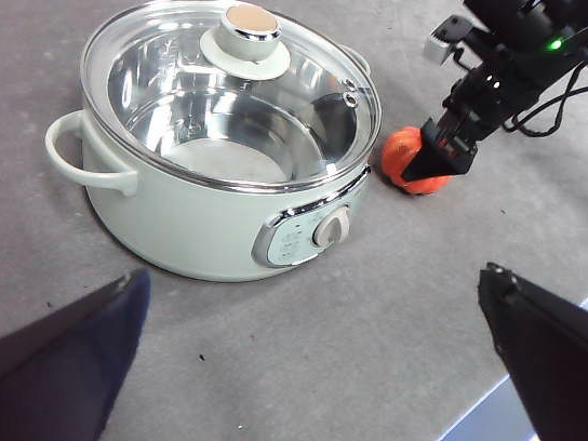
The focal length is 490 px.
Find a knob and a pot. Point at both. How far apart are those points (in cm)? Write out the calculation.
Knob: at (332, 230), depth ≈ 40.1 cm
Pot: at (226, 127), depth ≈ 53.7 cm
Difference across the image ≈ 15.0 cm
Depth difference = 53.7 - 40.1 = 13.6 cm
Straight-line distance = √(difference across the image² + depth difference²) = √(15.0² + 13.6²) = 20.2 cm
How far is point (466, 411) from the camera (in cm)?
41.4
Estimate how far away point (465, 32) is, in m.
0.453
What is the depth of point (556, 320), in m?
0.099
